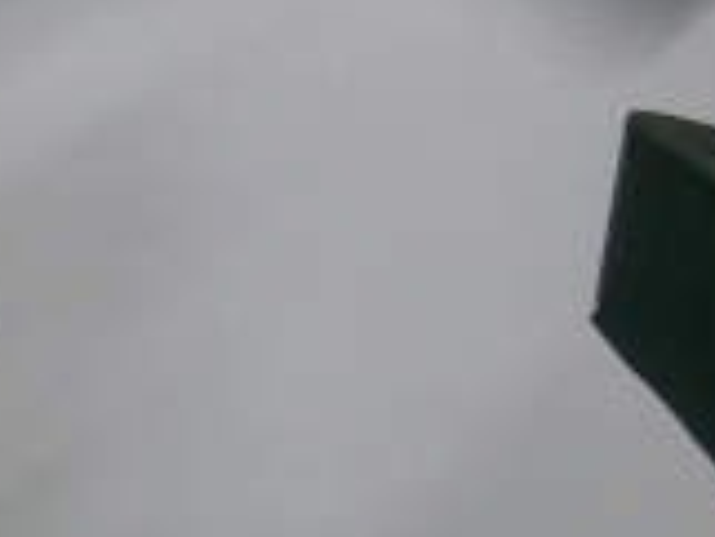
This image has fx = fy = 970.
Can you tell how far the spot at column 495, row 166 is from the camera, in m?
0.247
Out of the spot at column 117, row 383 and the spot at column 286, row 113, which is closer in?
spot at column 117, row 383
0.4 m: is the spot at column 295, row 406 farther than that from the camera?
No.
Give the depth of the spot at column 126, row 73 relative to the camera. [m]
0.213
